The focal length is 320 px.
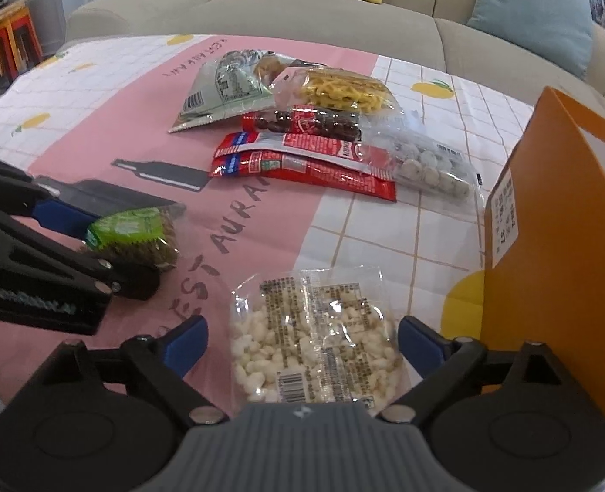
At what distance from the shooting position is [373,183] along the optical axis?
0.759ft

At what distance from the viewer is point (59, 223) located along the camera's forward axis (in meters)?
0.15

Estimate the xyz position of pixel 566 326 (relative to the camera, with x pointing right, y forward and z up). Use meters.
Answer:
(0.096, 0.088, -0.030)

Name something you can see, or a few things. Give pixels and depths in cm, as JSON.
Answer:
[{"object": "white-puff bag", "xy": [313, 333], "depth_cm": 12.8}]

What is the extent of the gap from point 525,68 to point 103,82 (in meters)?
0.84

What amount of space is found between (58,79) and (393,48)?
0.60 meters

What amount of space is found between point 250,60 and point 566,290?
27.9cm

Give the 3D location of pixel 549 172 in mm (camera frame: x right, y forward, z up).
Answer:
(128, 131, 38)

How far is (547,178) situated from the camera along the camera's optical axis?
0.430ft

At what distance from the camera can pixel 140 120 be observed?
289 millimetres

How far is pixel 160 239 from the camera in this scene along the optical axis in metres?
0.16

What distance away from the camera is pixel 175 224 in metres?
0.20

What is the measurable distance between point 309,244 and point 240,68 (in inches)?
6.25

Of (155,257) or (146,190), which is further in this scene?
(146,190)

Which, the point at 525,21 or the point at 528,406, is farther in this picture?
the point at 525,21

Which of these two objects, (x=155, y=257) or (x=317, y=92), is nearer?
(x=155, y=257)

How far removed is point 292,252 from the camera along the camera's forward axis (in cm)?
19.7

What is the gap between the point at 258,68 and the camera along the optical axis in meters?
0.26
